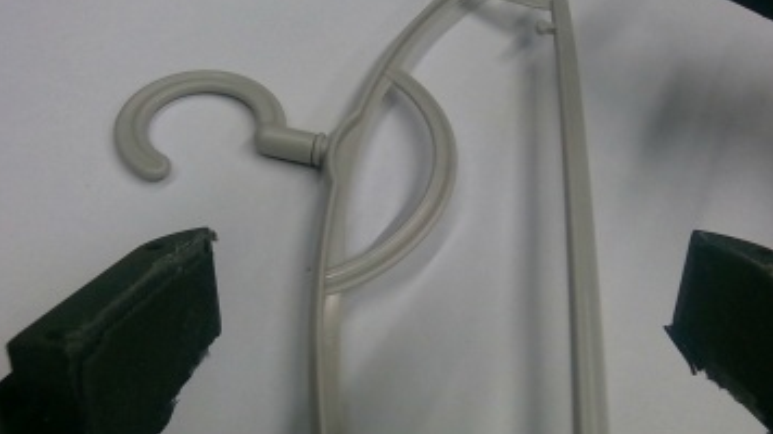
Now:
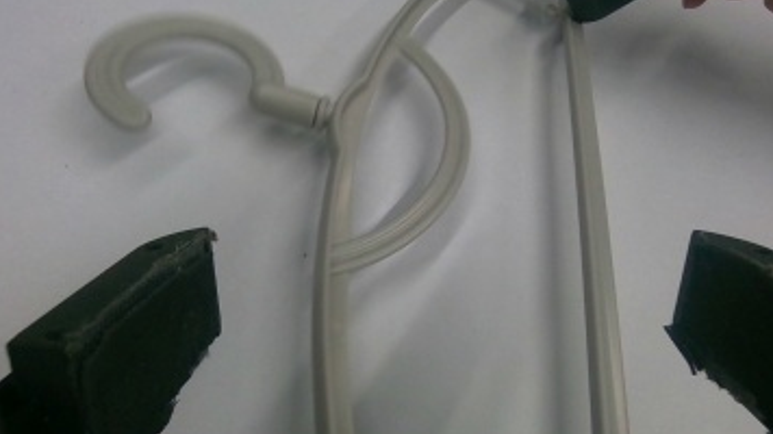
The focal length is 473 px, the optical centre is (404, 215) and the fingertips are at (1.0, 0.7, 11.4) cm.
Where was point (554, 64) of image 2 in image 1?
[544, 79]
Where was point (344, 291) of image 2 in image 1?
[337, 308]
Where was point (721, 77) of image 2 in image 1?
[714, 94]
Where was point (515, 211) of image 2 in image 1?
[501, 226]
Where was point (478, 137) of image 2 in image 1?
[466, 157]
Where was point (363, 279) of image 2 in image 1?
[356, 298]
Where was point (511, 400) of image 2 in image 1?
[490, 401]
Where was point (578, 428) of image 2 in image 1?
[556, 427]
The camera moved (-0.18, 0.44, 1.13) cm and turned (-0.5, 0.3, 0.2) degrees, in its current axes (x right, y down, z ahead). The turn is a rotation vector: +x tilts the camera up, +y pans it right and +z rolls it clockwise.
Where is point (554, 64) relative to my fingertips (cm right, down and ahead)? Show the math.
In image 1: (544, 79)
Lens distortion: small, but the shift is too small to rely on once the turn is undone
Depth by eye ≈ 25.8 cm
Right of the camera = (x - centre x) * depth / focal length = (554 - 404) * 25.8 / 473 = 8.2 cm
Down from the camera = (y - centre y) * depth / focal length = (64 - 215) * 25.8 / 473 = -8.2 cm
Offset = (right, down, depth) - fingertips = (8.2, -8.2, 25.8) - (1.0, 0.7, 11.4) = (7.2, -8.9, 14.4) cm
Between the fingers? no
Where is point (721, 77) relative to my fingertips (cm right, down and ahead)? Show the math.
In image 1: (714, 94)
Lens distortion: small
Corrected for the turn = (714, 94) rotated by (0.5, -0.3, -0.2) degrees = (711, 89)
Shift in y = 89 - 77 = 12 px
Pixels from centre = 89 - 215 = -126 px
Depth = (focal length * move down - pixels from centre * move ahead) / shift = (473 * 0.44 - (-126) * 1.13) / 12 = (208.12 - (-142.38)) / 12 = 350.5 / 12 = 29.2 cm
Right of the camera ≈ 19.8 cm
Down from the camera ≈ -8.6 cm
Offset = (right, down, depth) - fingertips = (19.8, -8.6, 29.2) - (1.0, 0.7, 11.4) = (18.8, -9.3, 17.8) cm
Between the fingers? no
